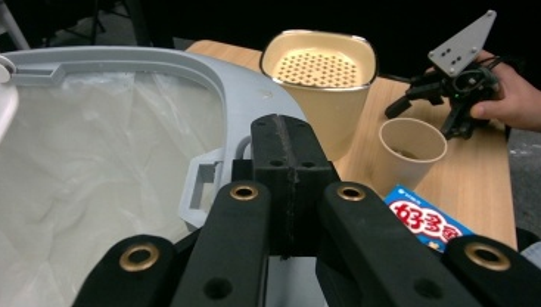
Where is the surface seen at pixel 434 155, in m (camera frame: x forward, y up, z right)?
(0.387, -0.003, 0.194)

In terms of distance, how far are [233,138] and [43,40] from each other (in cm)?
250.5

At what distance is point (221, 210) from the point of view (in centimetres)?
6.9

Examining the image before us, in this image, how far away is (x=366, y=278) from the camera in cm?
5.8

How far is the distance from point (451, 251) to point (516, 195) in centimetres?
154.2

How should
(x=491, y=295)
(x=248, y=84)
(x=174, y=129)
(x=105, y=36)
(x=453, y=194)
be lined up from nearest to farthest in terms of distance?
(x=491, y=295) < (x=248, y=84) < (x=174, y=129) < (x=453, y=194) < (x=105, y=36)

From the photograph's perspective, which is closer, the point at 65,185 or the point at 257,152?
the point at 257,152

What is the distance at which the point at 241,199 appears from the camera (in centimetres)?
7.3

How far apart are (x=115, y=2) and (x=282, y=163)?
2.425 metres

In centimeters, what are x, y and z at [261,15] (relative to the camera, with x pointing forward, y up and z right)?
(135.1, 58.3, -3.9)

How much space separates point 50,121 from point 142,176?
0.226 ft

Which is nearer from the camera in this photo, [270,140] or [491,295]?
[491,295]

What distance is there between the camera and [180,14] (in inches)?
61.78

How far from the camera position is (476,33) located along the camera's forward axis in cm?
39.8

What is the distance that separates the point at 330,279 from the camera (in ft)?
0.260

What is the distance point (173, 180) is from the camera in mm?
228

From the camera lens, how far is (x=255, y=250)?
59 millimetres

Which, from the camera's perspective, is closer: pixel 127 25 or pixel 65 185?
pixel 65 185

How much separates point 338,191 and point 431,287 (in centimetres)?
3.0

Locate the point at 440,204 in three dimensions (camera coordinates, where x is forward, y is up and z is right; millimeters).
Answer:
(410, -64, 213)

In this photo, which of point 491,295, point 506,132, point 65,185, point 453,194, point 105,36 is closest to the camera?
point 491,295

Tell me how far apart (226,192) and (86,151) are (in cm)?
18.8

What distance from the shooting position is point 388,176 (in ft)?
1.270
